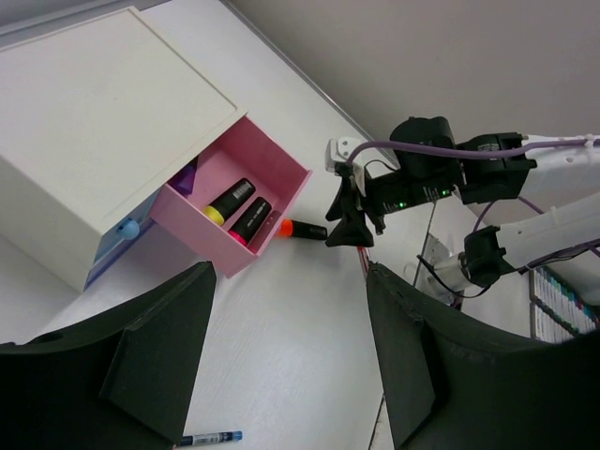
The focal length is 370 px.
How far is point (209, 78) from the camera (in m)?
0.426
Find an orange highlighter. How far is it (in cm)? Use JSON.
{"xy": [292, 229], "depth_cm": 58.3}
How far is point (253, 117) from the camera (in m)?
0.676
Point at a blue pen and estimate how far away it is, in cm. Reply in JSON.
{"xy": [230, 436], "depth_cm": 41.6}
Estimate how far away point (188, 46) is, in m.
0.666
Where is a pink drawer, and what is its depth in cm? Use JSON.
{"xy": [245, 152], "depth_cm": 47.6}
